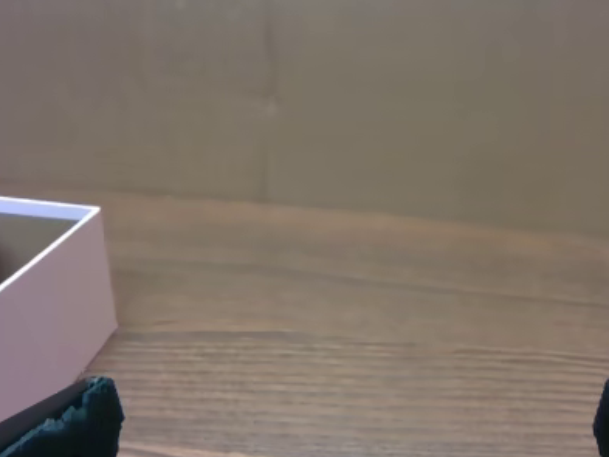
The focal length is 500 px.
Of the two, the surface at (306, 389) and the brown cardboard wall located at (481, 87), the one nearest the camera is the surface at (306, 389).
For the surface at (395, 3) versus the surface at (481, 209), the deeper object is the surface at (481, 209).
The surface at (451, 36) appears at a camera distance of five hundred twenty-eight millimetres.
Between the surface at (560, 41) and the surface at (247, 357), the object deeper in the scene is the surface at (560, 41).
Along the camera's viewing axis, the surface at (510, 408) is three hundred forty-one millimetres out.
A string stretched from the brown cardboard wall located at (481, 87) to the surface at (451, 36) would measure sixty-six millimetres.
